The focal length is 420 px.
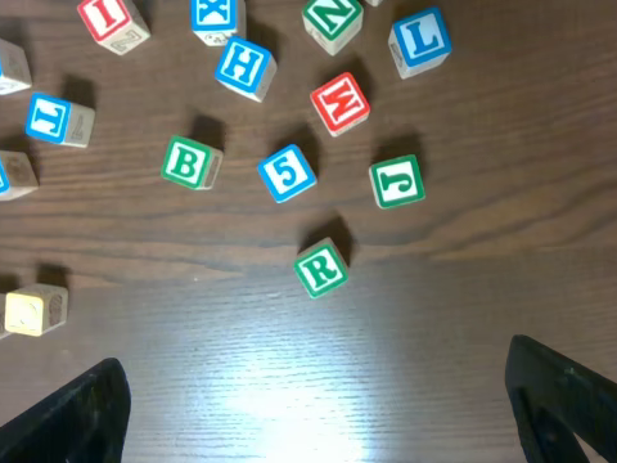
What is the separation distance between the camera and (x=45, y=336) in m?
0.343

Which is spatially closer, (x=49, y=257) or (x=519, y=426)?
(x=519, y=426)

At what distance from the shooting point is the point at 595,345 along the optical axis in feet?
1.012

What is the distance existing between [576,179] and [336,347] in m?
0.213

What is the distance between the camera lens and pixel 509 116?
0.967 ft

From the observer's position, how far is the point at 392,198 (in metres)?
0.278

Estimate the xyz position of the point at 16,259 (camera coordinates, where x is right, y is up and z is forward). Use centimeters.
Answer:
(-24.1, -2.3, 33.7)

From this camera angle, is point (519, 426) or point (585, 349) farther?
point (585, 349)

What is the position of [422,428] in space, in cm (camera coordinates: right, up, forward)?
(8.9, -15.4, 32.6)

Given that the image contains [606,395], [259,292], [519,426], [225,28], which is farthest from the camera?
[259,292]

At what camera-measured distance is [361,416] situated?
32.9 cm

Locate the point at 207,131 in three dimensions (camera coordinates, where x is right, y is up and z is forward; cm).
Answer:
(-7.6, 7.5, 31.3)

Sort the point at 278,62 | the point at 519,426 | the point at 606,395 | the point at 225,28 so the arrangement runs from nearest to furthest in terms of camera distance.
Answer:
the point at 606,395 → the point at 519,426 → the point at 225,28 → the point at 278,62

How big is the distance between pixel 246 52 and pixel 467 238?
203 millimetres

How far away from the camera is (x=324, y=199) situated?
0.312 meters

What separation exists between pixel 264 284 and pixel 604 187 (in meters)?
0.256

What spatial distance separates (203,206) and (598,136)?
28.9 cm

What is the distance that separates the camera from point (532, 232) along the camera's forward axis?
0.993 feet

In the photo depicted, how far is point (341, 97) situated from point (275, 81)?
60mm

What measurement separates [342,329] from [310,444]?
3.92 inches

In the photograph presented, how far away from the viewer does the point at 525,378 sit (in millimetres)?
88

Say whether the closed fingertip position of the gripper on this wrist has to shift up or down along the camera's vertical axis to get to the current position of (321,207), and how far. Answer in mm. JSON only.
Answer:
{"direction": "up", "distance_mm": 52}

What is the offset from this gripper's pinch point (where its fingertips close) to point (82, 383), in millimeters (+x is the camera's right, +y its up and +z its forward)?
(-42, 5, -16)

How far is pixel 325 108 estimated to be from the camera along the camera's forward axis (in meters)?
0.275

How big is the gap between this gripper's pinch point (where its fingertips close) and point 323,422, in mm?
265

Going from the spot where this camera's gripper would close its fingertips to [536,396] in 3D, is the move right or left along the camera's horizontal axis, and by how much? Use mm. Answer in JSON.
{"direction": "right", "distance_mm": 47}

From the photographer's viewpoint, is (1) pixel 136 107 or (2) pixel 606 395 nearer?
(2) pixel 606 395
